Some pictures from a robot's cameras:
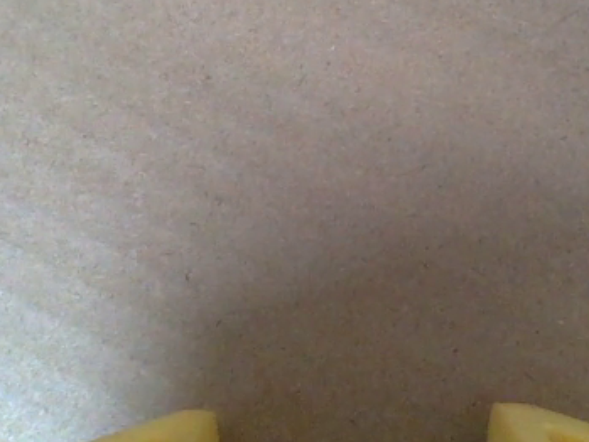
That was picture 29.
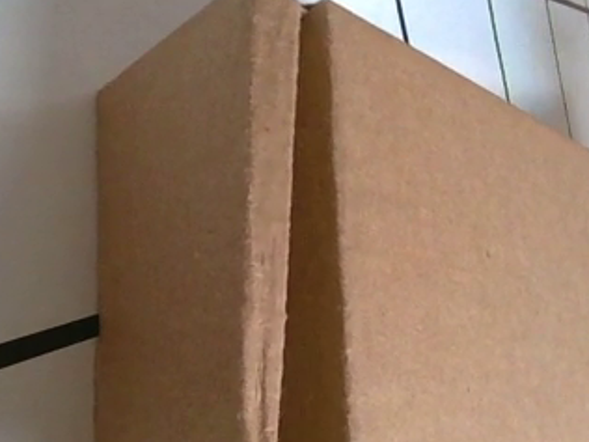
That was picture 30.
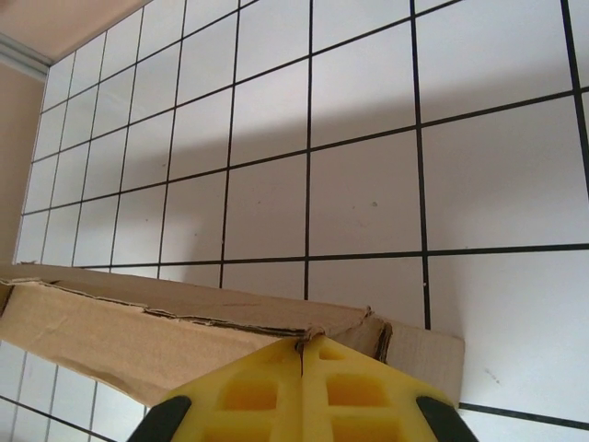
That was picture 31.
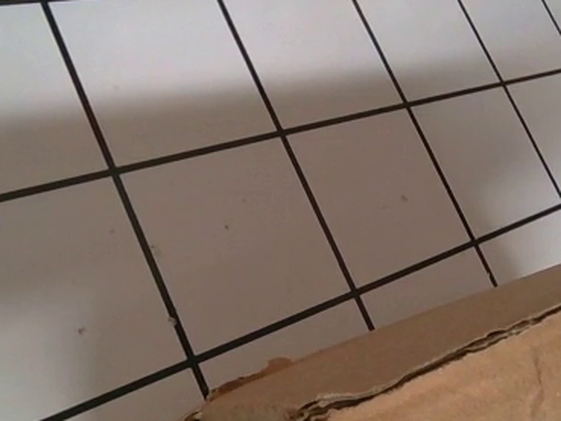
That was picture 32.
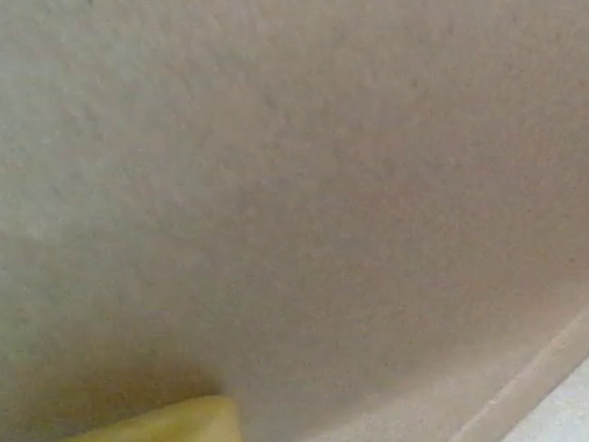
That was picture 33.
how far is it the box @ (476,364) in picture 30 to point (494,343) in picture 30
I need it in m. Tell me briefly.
Somewhere around 0.009 metres.
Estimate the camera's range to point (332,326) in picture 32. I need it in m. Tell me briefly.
Somewhere near 0.313 metres.
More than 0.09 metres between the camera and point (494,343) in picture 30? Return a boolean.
true
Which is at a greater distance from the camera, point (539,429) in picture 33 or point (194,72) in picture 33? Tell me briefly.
Point (539,429) in picture 33 is farther.
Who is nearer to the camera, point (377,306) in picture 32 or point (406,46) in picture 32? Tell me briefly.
Point (377,306) in picture 32 is in front.
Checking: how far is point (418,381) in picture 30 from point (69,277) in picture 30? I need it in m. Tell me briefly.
Around 0.064 metres.
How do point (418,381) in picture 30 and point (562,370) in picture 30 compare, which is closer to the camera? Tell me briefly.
Point (418,381) in picture 30.
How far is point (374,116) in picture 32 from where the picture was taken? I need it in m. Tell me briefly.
Looks like 0.383 metres.
